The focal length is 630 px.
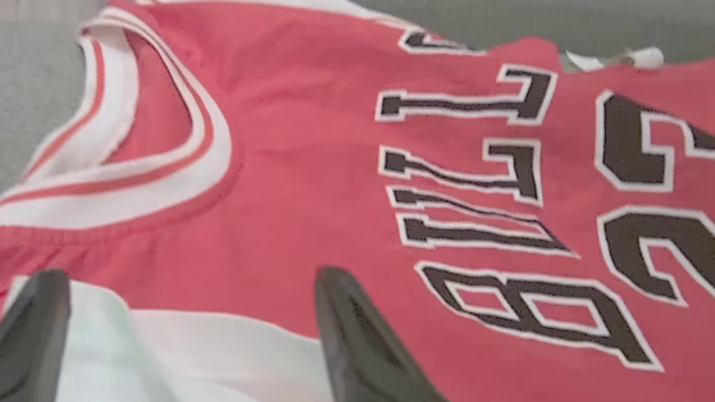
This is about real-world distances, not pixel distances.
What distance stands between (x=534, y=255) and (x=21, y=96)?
7.65 inches

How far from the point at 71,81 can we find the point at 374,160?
12.6 cm

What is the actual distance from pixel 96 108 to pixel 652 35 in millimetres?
552

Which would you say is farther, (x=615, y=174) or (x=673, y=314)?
(x=615, y=174)

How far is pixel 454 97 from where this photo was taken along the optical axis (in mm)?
263

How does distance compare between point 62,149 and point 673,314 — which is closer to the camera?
point 62,149

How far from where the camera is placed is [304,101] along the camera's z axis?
0.259 meters

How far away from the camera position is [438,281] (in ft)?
0.682

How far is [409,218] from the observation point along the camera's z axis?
223 mm

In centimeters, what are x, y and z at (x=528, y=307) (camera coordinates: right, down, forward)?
(5.1, 3.4, 21.2)

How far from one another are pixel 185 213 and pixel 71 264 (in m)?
0.041

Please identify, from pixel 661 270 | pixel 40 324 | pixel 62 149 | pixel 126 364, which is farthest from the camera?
pixel 661 270

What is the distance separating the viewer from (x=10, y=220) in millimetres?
149

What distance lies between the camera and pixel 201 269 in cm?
17.1

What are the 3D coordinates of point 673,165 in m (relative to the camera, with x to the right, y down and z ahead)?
(0.109, -0.012, 0.258)

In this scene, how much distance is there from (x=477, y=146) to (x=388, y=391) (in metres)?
0.186

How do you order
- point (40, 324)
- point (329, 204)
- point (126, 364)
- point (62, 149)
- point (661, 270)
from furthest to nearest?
1. point (661, 270)
2. point (329, 204)
3. point (62, 149)
4. point (126, 364)
5. point (40, 324)

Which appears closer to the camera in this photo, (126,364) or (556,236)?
(126,364)

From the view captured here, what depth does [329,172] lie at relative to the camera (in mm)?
229

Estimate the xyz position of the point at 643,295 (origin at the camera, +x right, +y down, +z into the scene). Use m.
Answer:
(0.091, 0.032, 0.233)

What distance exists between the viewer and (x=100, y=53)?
25.9cm

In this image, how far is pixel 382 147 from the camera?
0.245 meters

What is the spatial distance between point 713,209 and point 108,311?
21.7cm
